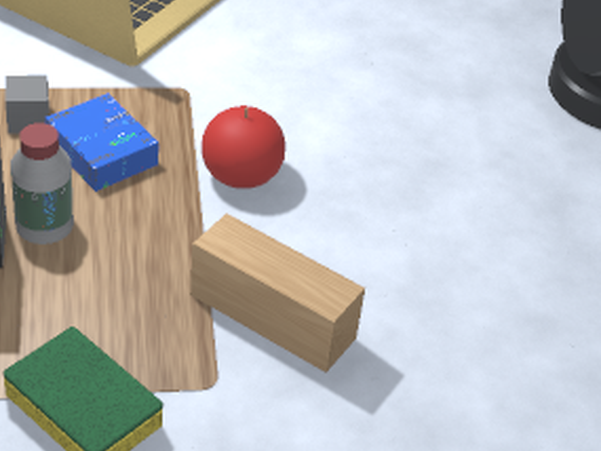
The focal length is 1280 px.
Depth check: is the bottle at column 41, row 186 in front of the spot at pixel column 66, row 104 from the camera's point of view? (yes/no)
yes
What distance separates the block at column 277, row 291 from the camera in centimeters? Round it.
97 centimeters
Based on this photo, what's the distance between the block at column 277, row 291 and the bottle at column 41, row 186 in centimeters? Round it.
21 centimeters
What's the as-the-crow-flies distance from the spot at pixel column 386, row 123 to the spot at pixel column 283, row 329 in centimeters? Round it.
31 centimeters
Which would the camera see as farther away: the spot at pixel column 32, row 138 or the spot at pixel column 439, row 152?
the spot at pixel column 439, row 152
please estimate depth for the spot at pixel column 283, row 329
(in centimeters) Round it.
100 centimeters
